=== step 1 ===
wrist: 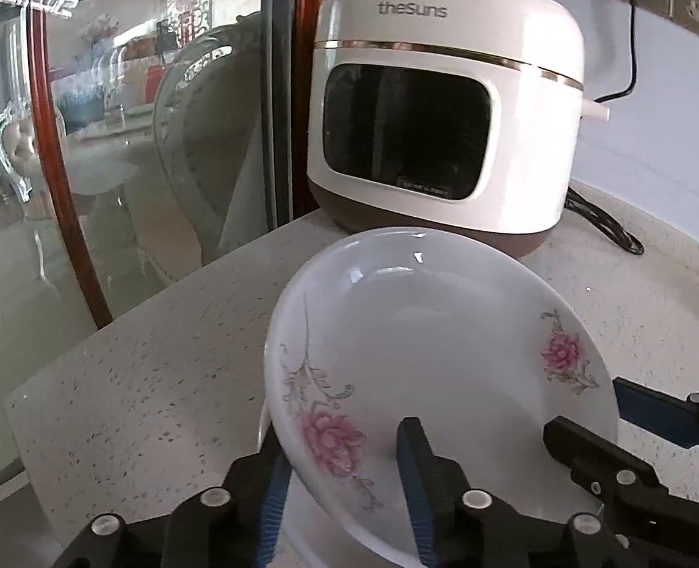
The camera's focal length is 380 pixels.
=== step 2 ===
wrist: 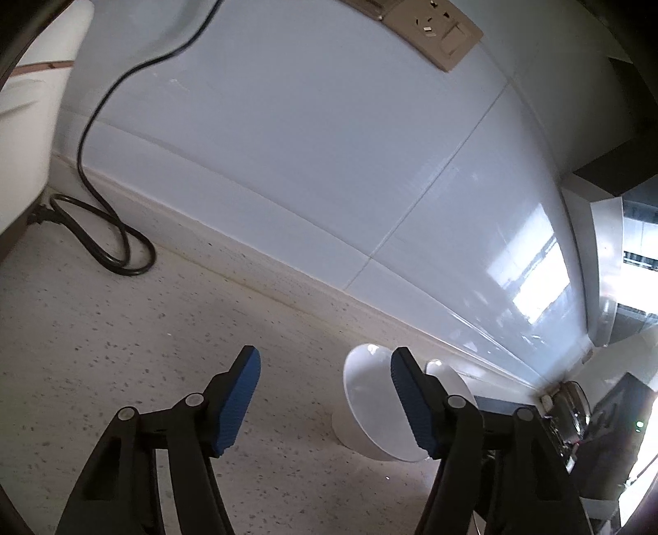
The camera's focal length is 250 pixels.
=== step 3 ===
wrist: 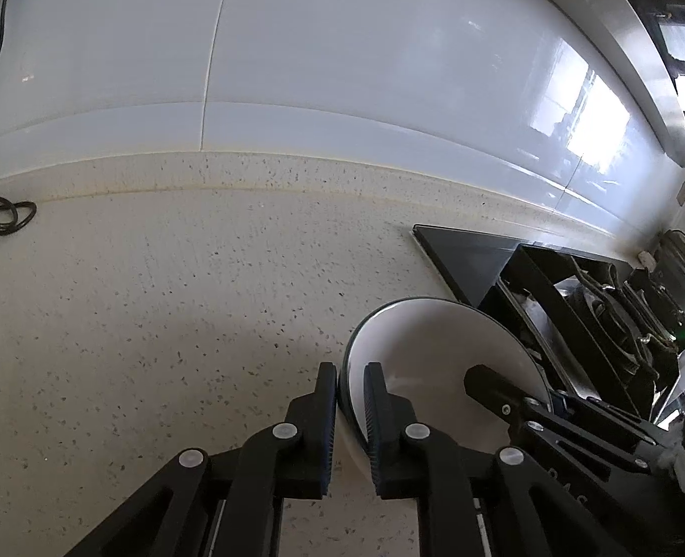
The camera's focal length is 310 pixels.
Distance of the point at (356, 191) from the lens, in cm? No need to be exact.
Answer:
33
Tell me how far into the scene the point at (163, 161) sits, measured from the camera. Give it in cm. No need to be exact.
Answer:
25
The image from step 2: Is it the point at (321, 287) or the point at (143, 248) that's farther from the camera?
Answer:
point at (321, 287)
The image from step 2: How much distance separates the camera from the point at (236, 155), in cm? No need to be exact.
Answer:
20
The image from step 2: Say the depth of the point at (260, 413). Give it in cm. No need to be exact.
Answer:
16
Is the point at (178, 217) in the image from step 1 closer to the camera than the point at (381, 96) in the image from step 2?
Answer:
no
